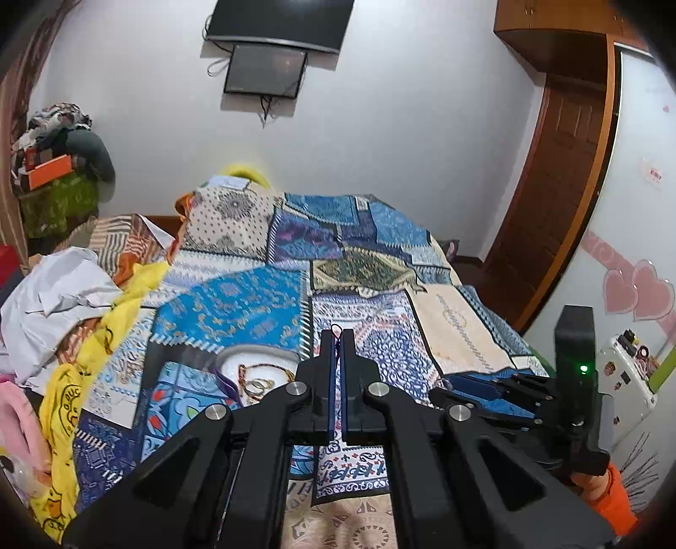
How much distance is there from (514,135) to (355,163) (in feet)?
4.748

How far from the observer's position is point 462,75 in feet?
4.053

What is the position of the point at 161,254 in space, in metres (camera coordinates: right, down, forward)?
(-0.548, -0.054, 0.667)

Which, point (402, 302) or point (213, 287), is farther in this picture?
point (402, 302)

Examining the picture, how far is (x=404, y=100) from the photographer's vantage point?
1.301 m

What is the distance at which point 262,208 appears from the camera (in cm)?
66.0

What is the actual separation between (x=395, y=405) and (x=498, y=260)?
7.736ft

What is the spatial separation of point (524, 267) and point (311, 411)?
7.035 ft

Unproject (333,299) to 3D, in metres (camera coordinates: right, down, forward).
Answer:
(-0.010, 0.044, 0.426)

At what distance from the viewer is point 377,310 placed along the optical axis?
406 mm

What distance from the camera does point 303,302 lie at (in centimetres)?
40.9

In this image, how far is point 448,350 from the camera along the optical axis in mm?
341

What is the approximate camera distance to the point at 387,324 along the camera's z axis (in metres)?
0.364

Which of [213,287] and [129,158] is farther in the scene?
[129,158]

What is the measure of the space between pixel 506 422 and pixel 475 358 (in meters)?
0.226

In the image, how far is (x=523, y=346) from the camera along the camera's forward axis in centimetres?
39.3

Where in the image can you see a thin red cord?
(336, 327)

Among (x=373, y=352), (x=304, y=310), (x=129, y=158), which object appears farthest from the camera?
(x=129, y=158)
